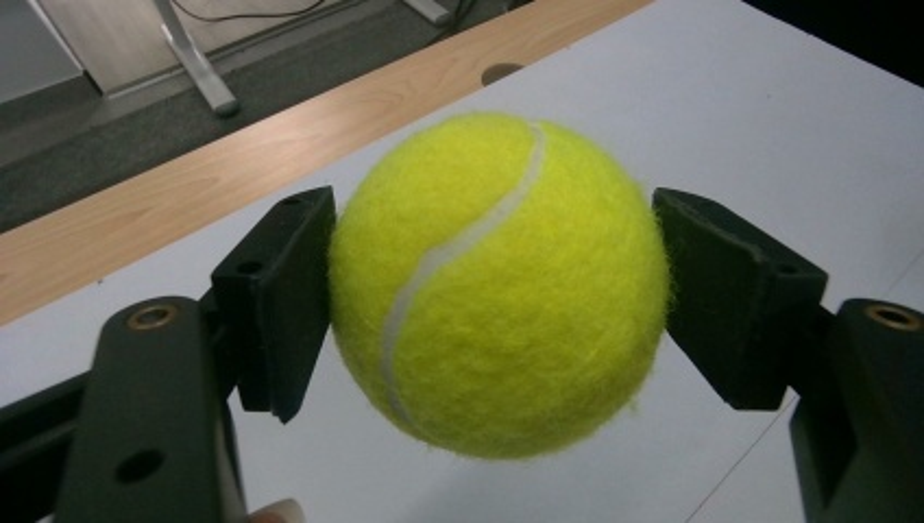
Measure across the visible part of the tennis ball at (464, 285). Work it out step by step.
Actual span ≈ 6.5 cm
Opposite edges: (332, 285), (667, 285)
Span in pixels = 667 − 332 = 335 px
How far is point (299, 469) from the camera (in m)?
0.224
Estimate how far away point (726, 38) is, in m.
0.433
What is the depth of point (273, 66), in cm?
147.6
